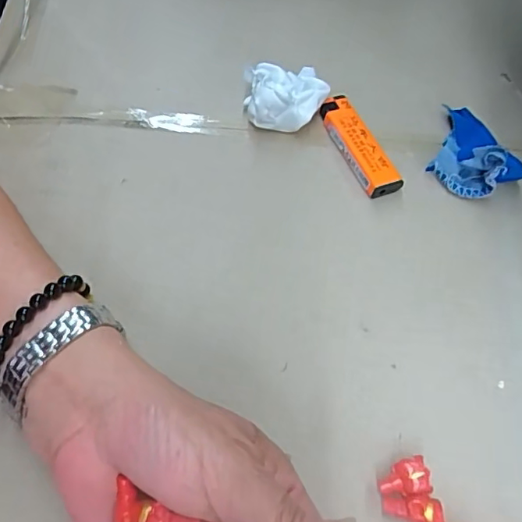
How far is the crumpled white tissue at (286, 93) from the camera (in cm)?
36.0
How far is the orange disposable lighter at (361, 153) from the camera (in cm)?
35.3
